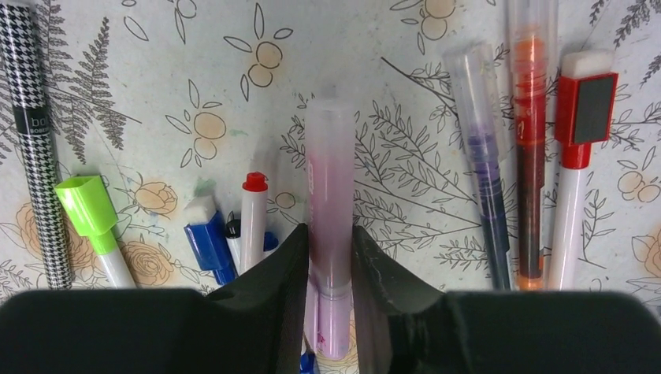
How far is pixel (406, 71) from me, looking through this camera? Roughly is fine.
12cm.
What's the range from the camera to pixel (227, 81)? Roughly is fine.
13cm.
how about pixel (86, 175), is it farther than 9cm from the camera
(yes/no)
Yes.
